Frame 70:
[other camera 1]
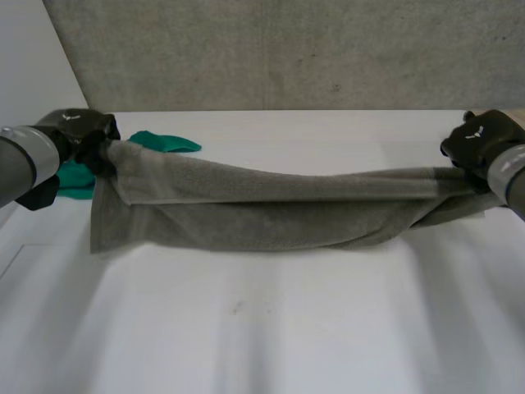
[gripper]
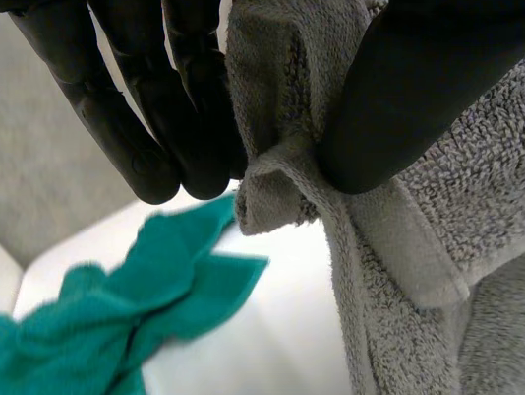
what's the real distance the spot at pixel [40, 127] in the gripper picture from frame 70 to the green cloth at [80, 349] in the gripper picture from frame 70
Approx. 15 inches
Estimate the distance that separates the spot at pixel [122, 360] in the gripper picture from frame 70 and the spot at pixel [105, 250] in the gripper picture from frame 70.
Approx. 11 inches
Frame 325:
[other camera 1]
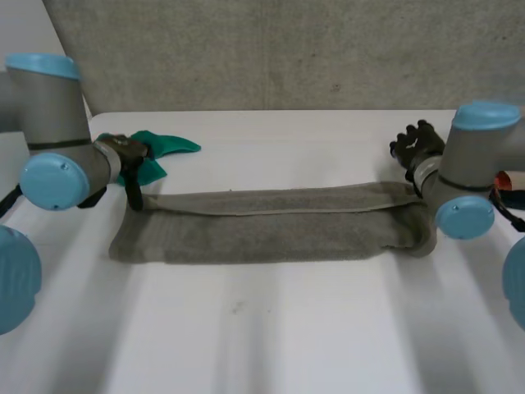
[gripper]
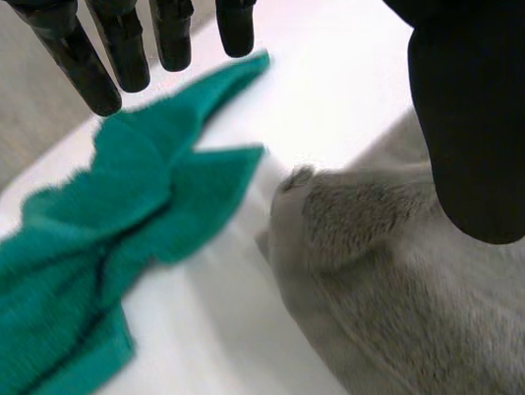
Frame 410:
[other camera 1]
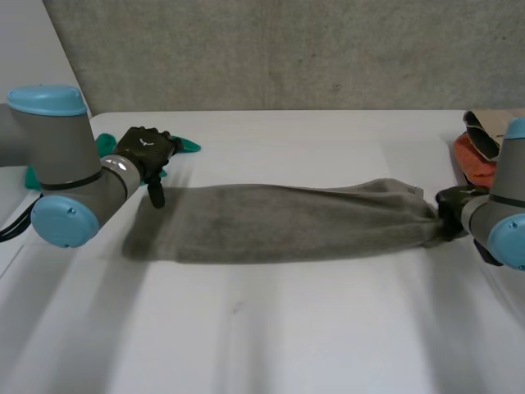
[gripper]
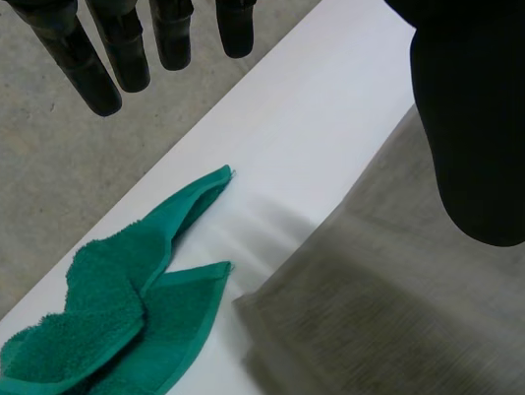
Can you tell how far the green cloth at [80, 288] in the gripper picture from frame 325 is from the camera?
Approx. 9 inches
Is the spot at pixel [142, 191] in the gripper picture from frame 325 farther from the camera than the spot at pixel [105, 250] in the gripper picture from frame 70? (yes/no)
No
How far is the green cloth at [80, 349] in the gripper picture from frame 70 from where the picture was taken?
Approx. 12 inches
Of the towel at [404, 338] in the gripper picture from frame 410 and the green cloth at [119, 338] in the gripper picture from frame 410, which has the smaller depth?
The towel
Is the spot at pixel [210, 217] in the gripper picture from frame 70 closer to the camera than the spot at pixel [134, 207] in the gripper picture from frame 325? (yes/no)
No
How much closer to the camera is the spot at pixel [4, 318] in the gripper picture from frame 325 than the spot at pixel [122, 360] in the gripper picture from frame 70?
4 inches
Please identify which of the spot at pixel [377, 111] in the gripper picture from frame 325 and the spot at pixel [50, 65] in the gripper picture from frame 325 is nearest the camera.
The spot at pixel [377, 111] in the gripper picture from frame 325
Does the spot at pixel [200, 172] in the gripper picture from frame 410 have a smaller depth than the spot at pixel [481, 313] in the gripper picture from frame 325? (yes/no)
No
